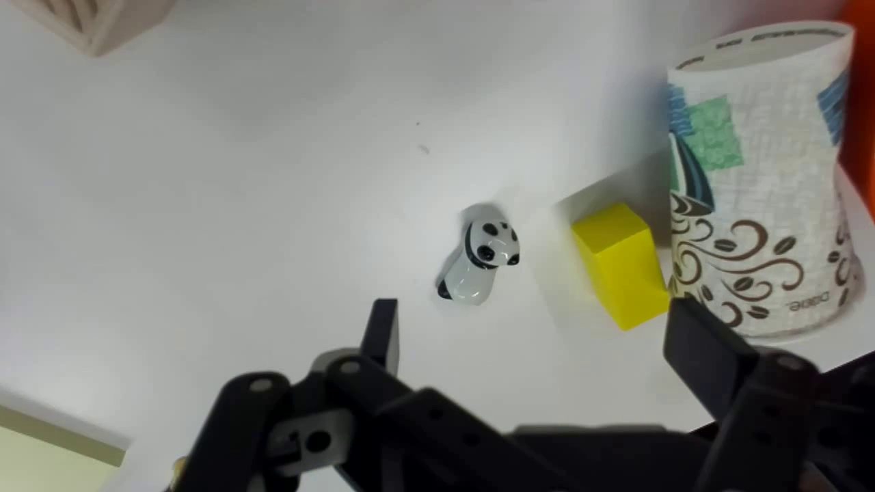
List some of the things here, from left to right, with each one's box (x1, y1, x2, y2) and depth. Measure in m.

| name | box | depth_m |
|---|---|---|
| panda figurine | [438, 220, 520, 305] | 0.240 |
| yellow block | [572, 203, 670, 331] | 0.245 |
| patterned paper cup | [669, 22, 861, 336] | 0.200 |

